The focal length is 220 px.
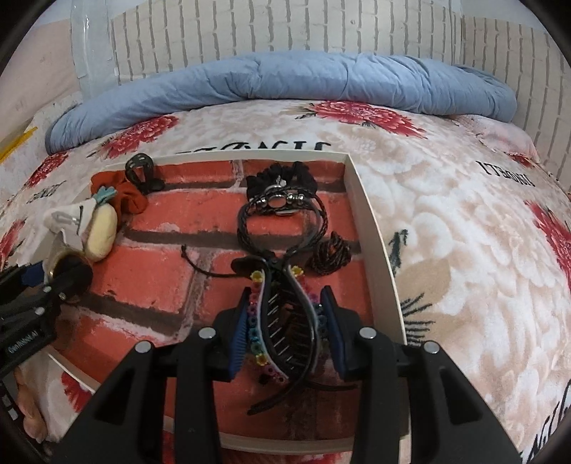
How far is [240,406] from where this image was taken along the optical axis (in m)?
0.089

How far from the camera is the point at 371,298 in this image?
0.130 metres

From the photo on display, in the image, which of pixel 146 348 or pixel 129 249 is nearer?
pixel 146 348

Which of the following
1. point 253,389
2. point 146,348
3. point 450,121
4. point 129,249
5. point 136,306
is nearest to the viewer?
point 146,348

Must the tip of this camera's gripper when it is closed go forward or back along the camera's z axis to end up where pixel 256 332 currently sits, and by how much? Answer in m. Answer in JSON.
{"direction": "back", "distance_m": 0.040}

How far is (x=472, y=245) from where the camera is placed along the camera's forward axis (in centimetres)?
15.6

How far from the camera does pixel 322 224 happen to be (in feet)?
0.552

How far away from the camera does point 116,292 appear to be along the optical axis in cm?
13.1

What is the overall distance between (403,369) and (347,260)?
9.1 cm

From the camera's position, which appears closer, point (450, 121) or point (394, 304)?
point (394, 304)

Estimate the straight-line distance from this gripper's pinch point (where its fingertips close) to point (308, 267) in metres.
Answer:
0.030

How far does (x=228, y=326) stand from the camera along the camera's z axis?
0.080 meters

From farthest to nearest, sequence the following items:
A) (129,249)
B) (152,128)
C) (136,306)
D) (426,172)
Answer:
(152,128), (426,172), (129,249), (136,306)

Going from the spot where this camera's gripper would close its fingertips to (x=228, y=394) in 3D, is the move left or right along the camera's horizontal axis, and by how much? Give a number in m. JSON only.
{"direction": "left", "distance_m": 0.032}

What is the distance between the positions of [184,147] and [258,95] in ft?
1.063

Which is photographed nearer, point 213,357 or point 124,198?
point 213,357

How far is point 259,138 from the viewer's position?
31.1 centimetres

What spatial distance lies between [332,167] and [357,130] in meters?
0.155

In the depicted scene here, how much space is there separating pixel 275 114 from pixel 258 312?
432mm

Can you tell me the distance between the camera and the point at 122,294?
13.1 centimetres

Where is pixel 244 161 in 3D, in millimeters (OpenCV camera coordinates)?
(-45, -79, 227)

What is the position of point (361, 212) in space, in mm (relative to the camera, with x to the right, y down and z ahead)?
(60, -17, 168)

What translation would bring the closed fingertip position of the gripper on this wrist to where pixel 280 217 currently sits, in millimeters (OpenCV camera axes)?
(-6, -51, 60)

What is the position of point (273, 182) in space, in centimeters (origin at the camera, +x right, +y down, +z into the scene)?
(-1.2, -4.8, 20.2)

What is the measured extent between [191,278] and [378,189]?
20.1 cm

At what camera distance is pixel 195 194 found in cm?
21.7

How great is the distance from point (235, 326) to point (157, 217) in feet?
0.544
